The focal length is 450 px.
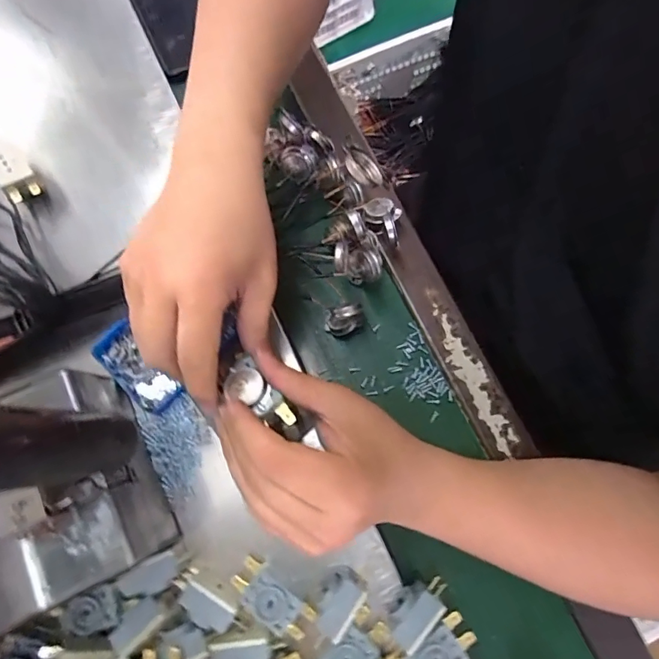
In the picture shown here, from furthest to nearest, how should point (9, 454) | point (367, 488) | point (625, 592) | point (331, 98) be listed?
1. point (331, 98)
2. point (625, 592)
3. point (367, 488)
4. point (9, 454)

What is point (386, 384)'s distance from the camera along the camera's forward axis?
367mm

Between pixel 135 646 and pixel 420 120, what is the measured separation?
0.937 metres

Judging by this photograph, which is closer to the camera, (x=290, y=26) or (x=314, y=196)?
(x=290, y=26)

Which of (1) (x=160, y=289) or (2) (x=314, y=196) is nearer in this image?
(1) (x=160, y=289)

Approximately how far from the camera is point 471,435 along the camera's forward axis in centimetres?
36.0

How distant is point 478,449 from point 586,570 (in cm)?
10.2

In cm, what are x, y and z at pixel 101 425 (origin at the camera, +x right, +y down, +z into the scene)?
(-12.2, 5.1, 24.1)

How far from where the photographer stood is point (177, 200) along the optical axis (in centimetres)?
24.7

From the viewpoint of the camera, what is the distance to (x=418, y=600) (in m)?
0.293

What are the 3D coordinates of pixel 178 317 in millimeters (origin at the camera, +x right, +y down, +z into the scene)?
(-78, -6, 233)

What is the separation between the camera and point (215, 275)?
23.5cm

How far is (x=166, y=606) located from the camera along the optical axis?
0.297 metres

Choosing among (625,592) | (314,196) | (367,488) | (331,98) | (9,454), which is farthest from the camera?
(331,98)

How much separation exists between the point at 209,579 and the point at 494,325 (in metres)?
0.293

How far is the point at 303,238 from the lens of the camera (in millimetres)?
367

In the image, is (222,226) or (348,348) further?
(348,348)

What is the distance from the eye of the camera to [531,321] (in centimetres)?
35.4

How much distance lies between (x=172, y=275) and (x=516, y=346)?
0.896 ft

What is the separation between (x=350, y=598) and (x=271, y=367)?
6.33 inches

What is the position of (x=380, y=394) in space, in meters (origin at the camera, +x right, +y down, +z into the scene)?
(0.041, 0.053, 0.365)

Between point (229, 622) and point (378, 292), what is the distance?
262 millimetres

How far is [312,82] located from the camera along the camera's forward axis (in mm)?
395
